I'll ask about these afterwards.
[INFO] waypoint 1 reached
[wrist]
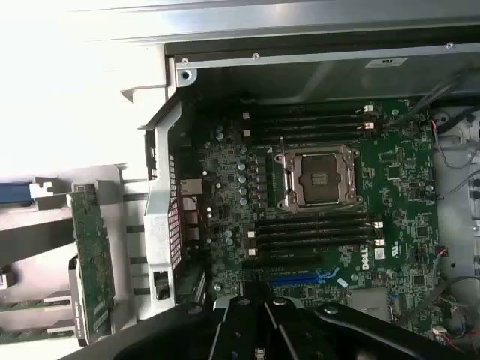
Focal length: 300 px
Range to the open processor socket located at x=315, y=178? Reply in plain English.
The distance between the lens and the open processor socket located at x=315, y=178 is 35.2 cm.
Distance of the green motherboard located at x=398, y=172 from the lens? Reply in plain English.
The range from the camera to the green motherboard located at x=398, y=172 is 35.7 cm.
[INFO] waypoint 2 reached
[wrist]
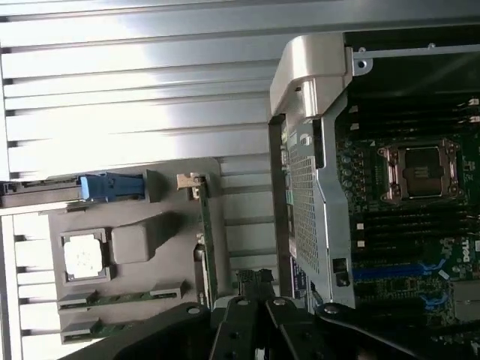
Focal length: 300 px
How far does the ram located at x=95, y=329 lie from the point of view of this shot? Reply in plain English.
The range from the camera to the ram located at x=95, y=329 is 35.2 cm.
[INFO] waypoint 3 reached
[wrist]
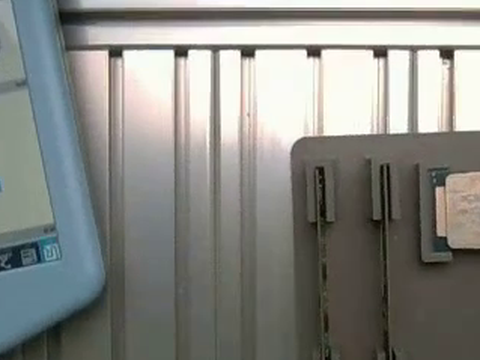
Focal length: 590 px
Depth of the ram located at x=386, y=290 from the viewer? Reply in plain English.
The camera sees the ram located at x=386, y=290 at a depth of 33.2 cm.
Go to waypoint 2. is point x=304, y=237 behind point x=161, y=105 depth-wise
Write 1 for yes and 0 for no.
0
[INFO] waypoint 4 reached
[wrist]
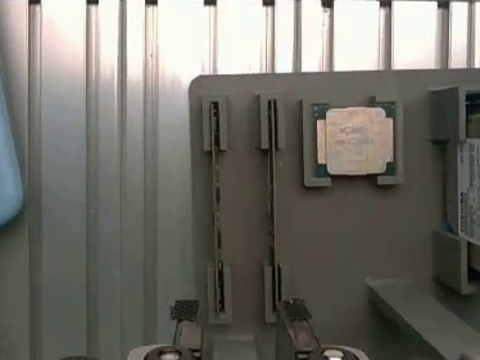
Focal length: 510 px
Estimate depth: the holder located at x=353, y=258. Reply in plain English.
The estimated depth of the holder located at x=353, y=258 from the camera is 34.7 cm.
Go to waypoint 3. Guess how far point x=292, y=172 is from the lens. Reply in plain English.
Looking through the camera, point x=292, y=172 is about 35.2 cm away.
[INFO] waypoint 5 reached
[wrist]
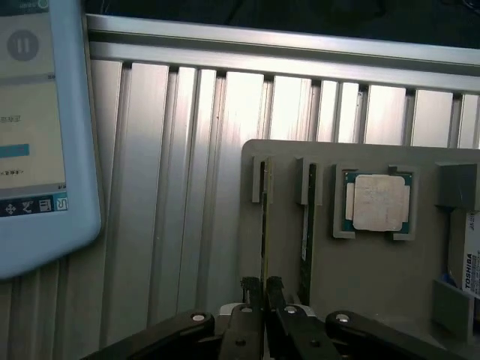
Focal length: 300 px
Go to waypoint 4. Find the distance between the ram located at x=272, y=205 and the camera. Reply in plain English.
The distance between the lens and the ram located at x=272, y=205 is 33.2 cm.
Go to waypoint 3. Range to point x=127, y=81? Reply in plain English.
Point x=127, y=81 is at a depth of 37.0 cm.
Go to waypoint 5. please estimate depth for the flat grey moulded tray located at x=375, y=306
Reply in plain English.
Measured from the camera, the flat grey moulded tray located at x=375, y=306 is 24.1 cm away.
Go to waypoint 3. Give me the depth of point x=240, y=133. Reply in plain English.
The distance from the camera to point x=240, y=133 is 36.1 cm.
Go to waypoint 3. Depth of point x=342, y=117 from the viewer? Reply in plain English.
The photo places point x=342, y=117 at a depth of 35.3 cm.
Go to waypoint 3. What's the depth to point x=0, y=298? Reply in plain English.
From the lens, point x=0, y=298 is about 33.7 cm away.
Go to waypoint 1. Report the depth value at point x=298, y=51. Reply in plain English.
The z-distance from the camera to point x=298, y=51 is 20.7 cm.
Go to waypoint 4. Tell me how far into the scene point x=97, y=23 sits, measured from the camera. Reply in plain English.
The camera sees point x=97, y=23 at a depth of 33.1 cm.
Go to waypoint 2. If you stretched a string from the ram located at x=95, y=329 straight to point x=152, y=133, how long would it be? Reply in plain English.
From the ram located at x=95, y=329 to point x=152, y=133 it is 24.7 cm.
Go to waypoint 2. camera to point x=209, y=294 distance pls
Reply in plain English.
The scene depth at point x=209, y=294 is 29.2 cm.
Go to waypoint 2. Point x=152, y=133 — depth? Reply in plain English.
Point x=152, y=133 is at a depth of 37.1 cm.
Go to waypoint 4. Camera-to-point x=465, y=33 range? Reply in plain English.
The camera is separated from point x=465, y=33 by 34.6 cm.
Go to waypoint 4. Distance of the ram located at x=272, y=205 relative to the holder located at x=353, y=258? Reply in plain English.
distance from the holder located at x=353, y=258 to the ram located at x=272, y=205 is roughly 6.7 cm
